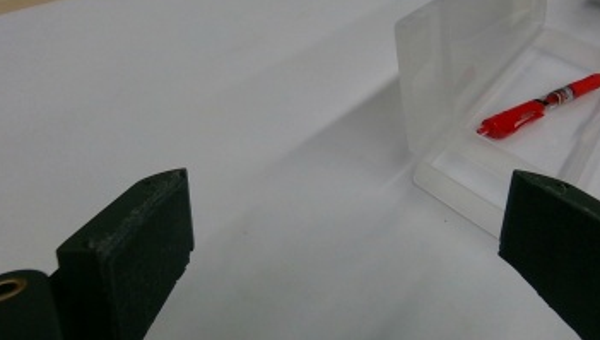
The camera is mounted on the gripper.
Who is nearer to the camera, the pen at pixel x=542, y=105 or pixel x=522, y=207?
pixel x=522, y=207
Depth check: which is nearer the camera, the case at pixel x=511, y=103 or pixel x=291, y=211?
pixel x=291, y=211
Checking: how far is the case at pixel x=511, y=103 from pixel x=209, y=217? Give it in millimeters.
about 226 mm
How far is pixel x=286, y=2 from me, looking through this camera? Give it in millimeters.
about 346 mm
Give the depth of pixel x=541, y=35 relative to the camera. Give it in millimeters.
about 329 mm
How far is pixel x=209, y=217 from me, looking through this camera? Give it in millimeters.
about 193 mm
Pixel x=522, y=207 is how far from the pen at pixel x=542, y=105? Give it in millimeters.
about 200 mm
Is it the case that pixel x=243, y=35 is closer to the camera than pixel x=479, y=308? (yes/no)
no
